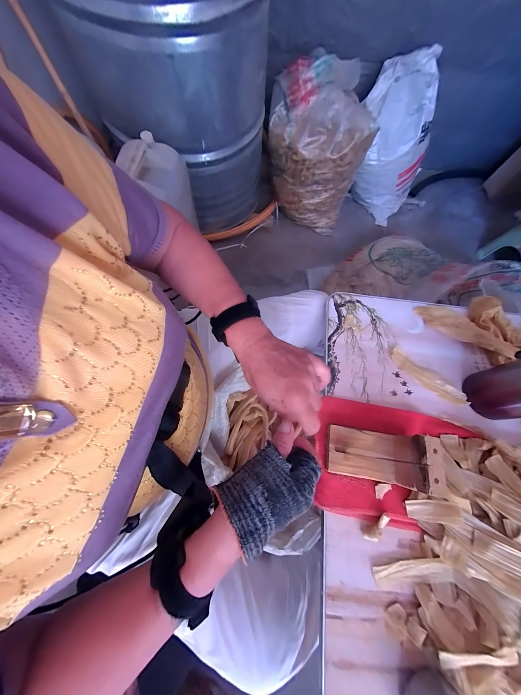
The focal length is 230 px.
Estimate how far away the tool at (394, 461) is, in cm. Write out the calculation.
Edge pixels: (327, 442), (444, 469)
True size across the view ≈ 14.8 cm
Size in the image = sqrt((444 - 327)^2 + (469 - 442)^2) = 120 px
Depth = focal length * true size / size in the image = 230 * 14.8 / 120 = 28.4 cm
